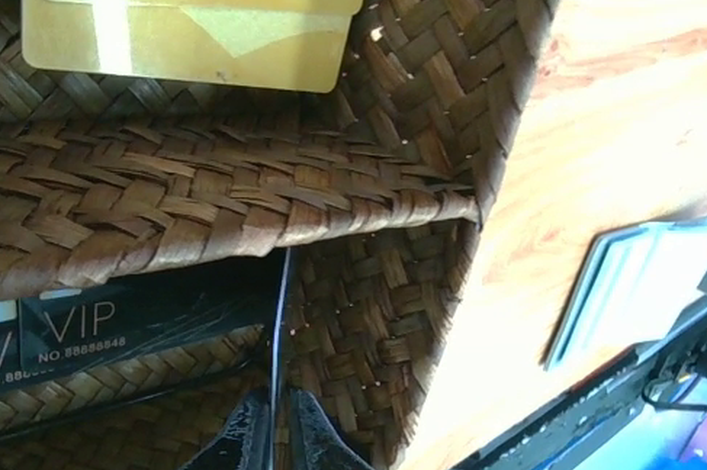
[request] Pushing the brown woven tray at (74, 179) leftward: does that bring it nearer the image centre?
[reply] no
[request] Which side of the brown woven tray at (74, 179) do I nudge, left or right, so it ends up closer to the middle of the image?
[reply] left
